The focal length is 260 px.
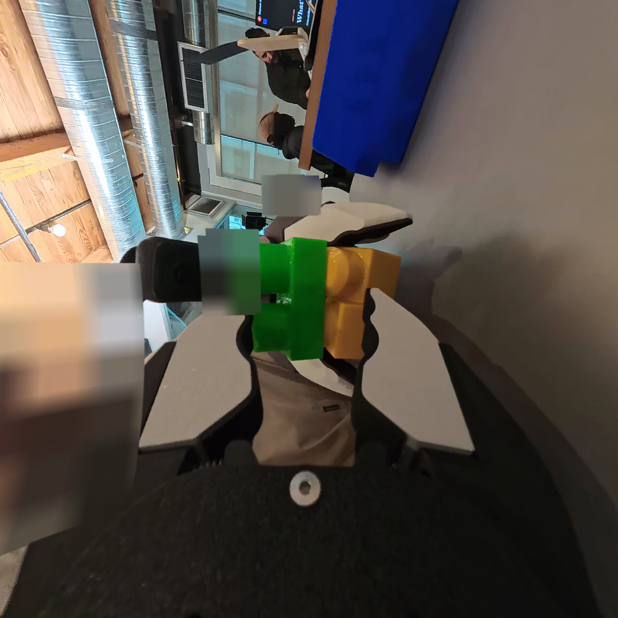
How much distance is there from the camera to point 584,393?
7.5cm

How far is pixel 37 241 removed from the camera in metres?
2.624

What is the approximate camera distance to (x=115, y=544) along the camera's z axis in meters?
0.042

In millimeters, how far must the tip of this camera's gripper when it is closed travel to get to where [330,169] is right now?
2164

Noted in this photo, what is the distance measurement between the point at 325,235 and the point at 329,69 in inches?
7.77

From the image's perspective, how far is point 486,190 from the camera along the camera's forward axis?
0.138 metres

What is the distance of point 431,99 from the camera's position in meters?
0.243

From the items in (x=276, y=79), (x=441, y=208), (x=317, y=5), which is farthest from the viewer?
(x=276, y=79)

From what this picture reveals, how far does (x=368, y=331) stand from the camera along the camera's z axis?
0.103 metres

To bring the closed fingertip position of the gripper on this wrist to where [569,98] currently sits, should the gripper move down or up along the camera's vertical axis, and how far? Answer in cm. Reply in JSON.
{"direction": "up", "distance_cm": 7.1}

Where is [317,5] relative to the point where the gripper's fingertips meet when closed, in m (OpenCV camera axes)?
(0.018, -0.611, 0.387)

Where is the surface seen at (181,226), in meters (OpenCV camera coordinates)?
(-1.938, -1.254, 3.937)

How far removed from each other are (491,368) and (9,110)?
3.743 meters

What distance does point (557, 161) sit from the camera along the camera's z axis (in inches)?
3.92

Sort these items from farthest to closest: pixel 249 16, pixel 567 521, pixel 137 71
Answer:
pixel 249 16 → pixel 137 71 → pixel 567 521

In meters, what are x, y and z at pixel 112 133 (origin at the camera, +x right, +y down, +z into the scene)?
(-1.852, -1.655, 2.444)

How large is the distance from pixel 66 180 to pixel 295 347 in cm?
397.9

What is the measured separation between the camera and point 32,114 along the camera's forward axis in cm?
236.1

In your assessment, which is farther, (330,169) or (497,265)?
(330,169)

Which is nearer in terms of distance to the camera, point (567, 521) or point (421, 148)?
point (567, 521)

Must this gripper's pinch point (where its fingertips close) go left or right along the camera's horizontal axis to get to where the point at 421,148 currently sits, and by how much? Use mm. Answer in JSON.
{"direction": "right", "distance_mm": 107}

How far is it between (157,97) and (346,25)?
3.692 m

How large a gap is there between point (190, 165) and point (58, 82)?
2627mm

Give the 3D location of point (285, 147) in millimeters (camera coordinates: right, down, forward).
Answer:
(-180, -1262, 2023)

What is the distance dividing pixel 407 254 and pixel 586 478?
181mm

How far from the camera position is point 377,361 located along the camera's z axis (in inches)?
3.24

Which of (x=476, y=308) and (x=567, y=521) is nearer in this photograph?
(x=567, y=521)
